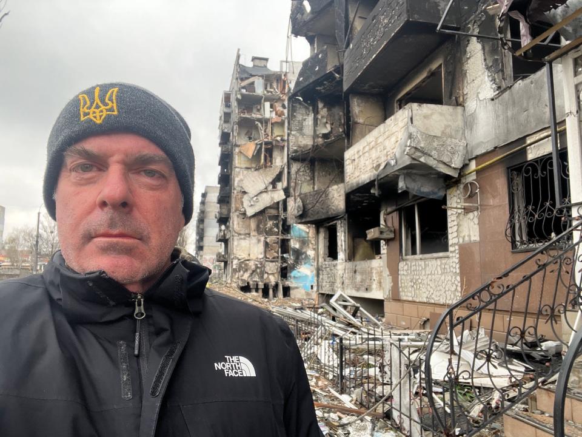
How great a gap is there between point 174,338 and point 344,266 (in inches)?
576

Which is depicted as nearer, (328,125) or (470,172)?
(470,172)

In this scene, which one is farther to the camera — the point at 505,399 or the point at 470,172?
the point at 470,172

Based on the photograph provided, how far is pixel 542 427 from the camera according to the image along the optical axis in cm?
404

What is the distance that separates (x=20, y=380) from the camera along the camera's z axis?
107 centimetres

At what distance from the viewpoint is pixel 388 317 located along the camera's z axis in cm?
1213

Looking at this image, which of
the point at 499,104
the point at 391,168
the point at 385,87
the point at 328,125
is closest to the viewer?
the point at 499,104

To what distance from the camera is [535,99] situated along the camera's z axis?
7215 millimetres

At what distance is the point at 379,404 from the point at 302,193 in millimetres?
12437

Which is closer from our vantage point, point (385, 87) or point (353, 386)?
point (353, 386)

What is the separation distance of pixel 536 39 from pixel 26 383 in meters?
5.98

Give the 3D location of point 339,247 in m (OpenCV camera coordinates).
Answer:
(1.97, 1.19, 15.96)

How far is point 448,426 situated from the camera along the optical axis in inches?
190

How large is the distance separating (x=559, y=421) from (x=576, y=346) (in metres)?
0.53

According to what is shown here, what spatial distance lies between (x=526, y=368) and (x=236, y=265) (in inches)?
1070

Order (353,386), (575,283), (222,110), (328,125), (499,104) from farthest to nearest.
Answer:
1. (222,110)
2. (328,125)
3. (499,104)
4. (353,386)
5. (575,283)

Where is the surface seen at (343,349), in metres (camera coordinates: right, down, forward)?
(0.98, 2.45, 7.41)

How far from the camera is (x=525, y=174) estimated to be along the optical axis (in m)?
7.48

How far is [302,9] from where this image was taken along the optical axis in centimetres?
1681

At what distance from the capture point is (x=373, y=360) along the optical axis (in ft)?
25.6

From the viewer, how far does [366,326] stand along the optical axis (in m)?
10.3

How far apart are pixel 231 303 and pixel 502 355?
565cm

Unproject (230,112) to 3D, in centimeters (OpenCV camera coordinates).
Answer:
(-642, -1115, 4169)
